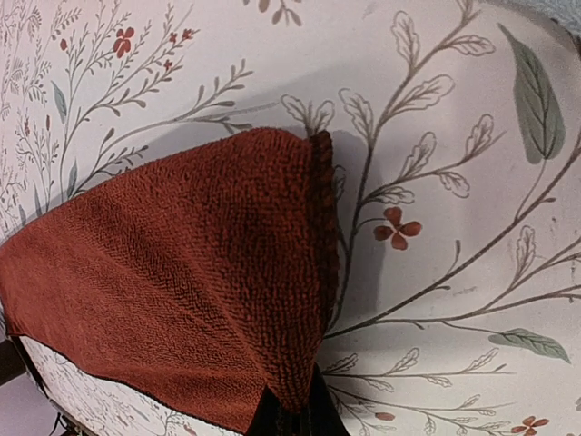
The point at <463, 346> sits 81 millimetres from the camera.
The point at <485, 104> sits 62 millimetres from the camera.
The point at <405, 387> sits 94 millimetres from the camera.
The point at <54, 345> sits 260 millimetres from the camera.
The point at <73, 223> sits 131 millimetres from the camera.
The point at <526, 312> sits 70 millimetres from the camera.
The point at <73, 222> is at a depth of 131 millimetres.
